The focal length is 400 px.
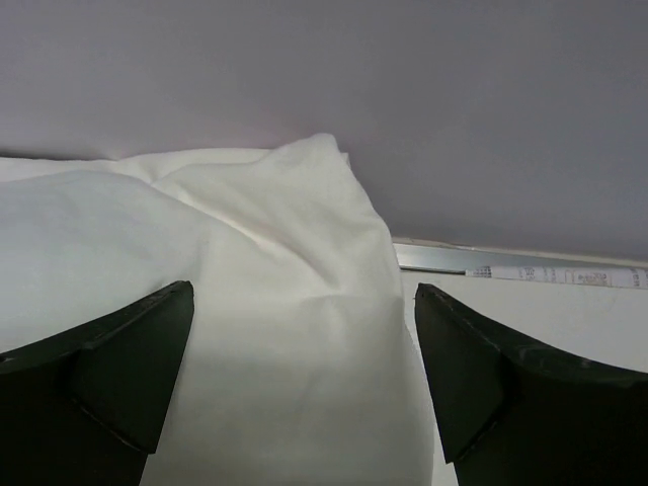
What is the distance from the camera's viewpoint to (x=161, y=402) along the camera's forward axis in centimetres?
12.2

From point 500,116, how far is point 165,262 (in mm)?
176

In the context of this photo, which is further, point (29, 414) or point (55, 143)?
point (55, 143)

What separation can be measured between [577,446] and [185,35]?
6.92 inches

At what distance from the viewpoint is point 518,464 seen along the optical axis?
2.92 inches

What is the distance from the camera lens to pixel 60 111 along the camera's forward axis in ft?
0.66

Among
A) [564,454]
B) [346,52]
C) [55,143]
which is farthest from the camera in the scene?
[55,143]

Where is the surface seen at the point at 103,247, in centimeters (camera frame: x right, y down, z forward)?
(-10.3, 0.0, 19.2)

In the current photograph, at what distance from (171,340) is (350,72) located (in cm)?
12.9

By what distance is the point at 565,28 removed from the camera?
0.14m

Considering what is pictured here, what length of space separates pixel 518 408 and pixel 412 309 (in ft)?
0.75

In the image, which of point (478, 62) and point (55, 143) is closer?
point (478, 62)

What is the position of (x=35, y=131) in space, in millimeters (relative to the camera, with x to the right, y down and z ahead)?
(-155, -64, 217)

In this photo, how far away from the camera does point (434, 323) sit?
0.404ft

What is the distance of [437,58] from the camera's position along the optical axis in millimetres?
161

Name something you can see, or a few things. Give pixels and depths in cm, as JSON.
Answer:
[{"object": "crumpled white t-shirt", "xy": [132, 232], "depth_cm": 19.6}]

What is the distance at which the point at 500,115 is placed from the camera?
19.0 cm

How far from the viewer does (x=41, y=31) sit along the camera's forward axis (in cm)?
15.8
